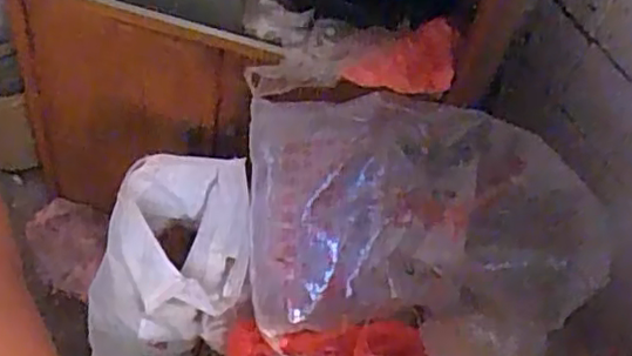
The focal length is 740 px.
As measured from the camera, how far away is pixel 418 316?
1.120 meters

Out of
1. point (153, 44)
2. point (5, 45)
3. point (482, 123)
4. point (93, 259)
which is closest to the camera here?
point (482, 123)

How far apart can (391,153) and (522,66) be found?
38.6 centimetres

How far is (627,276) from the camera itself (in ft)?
3.419

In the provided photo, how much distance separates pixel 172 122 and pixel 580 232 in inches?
26.30

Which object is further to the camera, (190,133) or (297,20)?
(190,133)

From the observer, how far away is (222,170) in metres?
1.194

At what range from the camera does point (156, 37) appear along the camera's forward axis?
3.898ft

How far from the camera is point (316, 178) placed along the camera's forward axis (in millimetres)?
1116

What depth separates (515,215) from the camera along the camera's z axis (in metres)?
1.078

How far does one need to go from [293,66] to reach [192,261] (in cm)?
37.4

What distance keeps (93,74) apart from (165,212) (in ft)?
0.933

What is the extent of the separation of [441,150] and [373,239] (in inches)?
6.42

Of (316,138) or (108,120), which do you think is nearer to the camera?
(316,138)

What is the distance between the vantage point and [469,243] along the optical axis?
109.8cm

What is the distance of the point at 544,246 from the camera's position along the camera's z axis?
1.076m

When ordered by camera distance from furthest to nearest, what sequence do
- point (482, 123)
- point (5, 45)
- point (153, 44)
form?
point (5, 45), point (153, 44), point (482, 123)

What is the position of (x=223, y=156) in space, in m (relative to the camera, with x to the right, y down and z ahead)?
(-0.155, -0.036, 1.204)

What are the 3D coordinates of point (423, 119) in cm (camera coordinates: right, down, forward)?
(15.1, -8.6, 107.1)

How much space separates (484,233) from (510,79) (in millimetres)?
372

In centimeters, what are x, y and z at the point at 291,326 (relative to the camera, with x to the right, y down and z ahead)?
(-4.1, 22.4, 114.2)

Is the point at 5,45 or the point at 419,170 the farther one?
the point at 5,45

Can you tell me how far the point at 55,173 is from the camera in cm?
144.9
